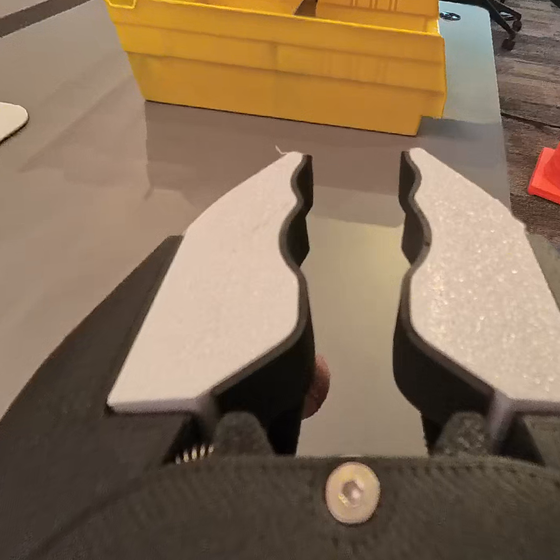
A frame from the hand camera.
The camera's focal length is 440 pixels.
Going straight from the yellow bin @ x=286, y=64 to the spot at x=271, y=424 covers 27.5cm.
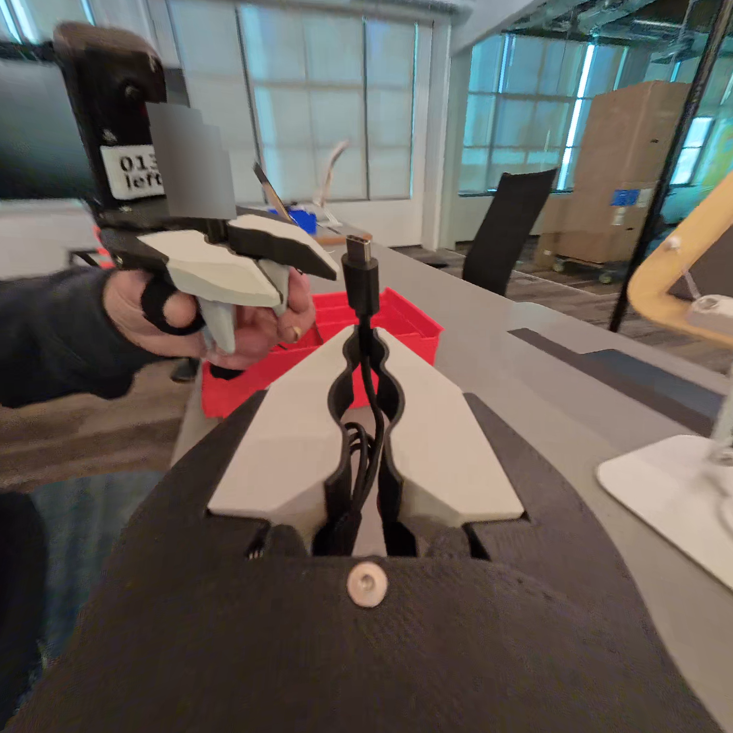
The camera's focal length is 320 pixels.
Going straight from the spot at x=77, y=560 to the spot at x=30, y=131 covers 392.3cm.
